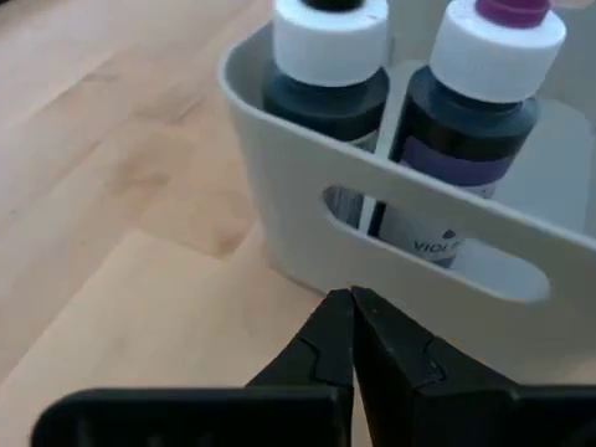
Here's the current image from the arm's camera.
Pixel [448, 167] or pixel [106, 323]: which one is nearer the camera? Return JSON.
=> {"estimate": "pixel [448, 167]"}
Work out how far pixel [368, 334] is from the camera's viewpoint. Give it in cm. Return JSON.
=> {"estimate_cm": 8.4}
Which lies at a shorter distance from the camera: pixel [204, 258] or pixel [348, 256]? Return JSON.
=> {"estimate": "pixel [348, 256]"}
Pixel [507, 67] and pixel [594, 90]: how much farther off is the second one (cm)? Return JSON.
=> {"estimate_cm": 12.1}
